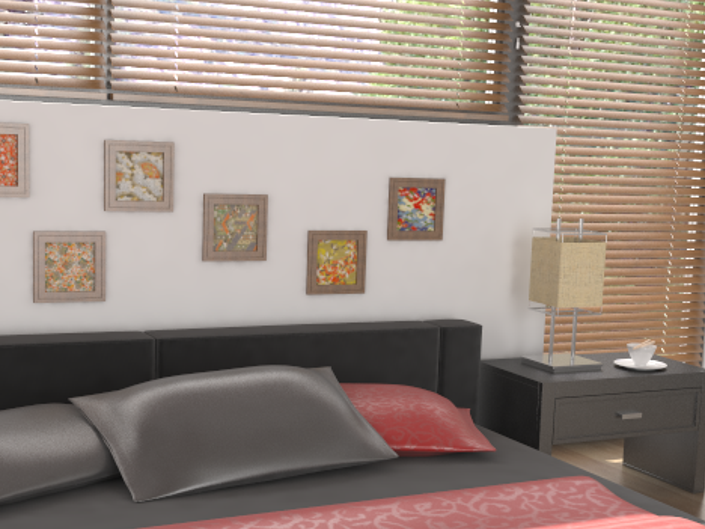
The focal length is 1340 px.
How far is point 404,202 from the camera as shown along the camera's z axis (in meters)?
4.31

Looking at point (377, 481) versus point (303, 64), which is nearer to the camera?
point (377, 481)

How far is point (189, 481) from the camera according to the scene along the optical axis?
3.16 metres

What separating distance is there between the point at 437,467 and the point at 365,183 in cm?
111

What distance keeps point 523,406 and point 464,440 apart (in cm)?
66

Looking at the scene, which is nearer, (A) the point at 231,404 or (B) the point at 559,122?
(A) the point at 231,404

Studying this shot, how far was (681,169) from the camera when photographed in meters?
5.22

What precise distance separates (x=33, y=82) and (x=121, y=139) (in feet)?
1.18

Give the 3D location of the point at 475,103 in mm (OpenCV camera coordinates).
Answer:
(434, -565, 4724)

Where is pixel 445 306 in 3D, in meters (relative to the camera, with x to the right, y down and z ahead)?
(0.31, 0.14, 4.43)

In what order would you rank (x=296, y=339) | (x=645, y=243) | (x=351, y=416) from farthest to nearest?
(x=645, y=243) → (x=296, y=339) → (x=351, y=416)

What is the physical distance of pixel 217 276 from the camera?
13.3 ft

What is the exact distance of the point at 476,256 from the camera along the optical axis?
4454mm

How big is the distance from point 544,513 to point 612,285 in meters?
2.18

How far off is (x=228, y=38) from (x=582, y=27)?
53.3 inches

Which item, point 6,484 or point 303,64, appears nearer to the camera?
point 6,484

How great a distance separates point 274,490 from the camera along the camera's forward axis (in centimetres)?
322

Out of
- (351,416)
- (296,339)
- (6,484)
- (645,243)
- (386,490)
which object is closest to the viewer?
(6,484)

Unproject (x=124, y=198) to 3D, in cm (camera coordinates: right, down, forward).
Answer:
(-65, -19, 391)

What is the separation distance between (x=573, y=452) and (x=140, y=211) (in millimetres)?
1949

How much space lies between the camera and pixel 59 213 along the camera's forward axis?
384cm

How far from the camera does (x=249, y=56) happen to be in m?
4.34

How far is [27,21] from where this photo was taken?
13.2ft
